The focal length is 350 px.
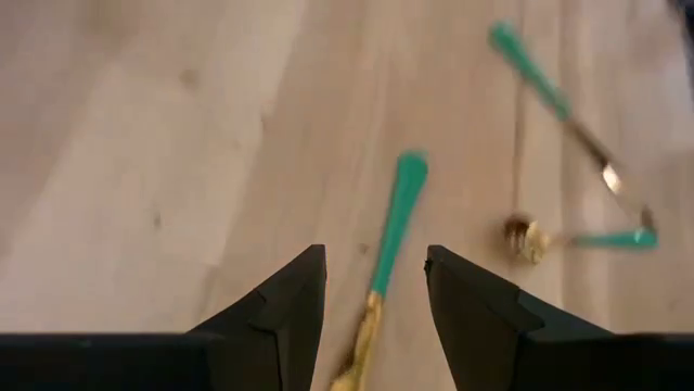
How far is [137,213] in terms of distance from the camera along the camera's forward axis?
185 millimetres

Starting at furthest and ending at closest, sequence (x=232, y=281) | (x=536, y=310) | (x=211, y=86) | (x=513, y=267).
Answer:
(x=513, y=267) > (x=211, y=86) > (x=232, y=281) > (x=536, y=310)

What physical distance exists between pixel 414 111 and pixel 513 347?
21.9cm

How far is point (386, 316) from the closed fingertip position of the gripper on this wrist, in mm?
116

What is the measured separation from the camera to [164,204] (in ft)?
0.626

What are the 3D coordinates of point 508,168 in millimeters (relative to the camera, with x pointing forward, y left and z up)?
(275, -124, 24)

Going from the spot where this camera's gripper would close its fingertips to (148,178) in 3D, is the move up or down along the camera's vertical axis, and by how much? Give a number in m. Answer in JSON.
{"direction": "up", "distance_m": 0.030}

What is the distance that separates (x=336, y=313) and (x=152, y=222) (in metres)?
0.113

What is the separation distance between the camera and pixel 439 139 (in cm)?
26.2

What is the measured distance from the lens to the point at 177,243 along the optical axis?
187 mm

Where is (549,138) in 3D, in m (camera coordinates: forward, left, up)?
(0.298, -0.171, 0.052)

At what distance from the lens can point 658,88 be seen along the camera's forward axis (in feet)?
1.209

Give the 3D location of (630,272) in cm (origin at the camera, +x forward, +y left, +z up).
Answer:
(28.7, -23.2, -6.0)

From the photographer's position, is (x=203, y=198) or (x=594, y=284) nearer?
(x=203, y=198)

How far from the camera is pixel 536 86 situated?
1.020ft

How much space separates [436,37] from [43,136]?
275 millimetres

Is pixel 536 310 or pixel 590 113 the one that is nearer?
pixel 536 310

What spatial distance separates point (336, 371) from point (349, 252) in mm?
67

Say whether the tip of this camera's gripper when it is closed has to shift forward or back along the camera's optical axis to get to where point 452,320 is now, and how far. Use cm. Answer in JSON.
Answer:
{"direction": "back", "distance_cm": 1.9}

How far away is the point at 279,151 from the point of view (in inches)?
8.65

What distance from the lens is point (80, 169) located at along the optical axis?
18.3 cm

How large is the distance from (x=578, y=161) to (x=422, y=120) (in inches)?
6.00

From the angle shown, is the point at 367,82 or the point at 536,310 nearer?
the point at 536,310

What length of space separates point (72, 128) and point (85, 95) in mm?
21

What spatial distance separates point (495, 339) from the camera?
0.070 metres

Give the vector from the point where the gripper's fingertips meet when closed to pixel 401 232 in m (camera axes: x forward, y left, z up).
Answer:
(0.121, -0.024, -0.003)

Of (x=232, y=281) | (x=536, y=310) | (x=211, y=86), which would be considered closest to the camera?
(x=536, y=310)
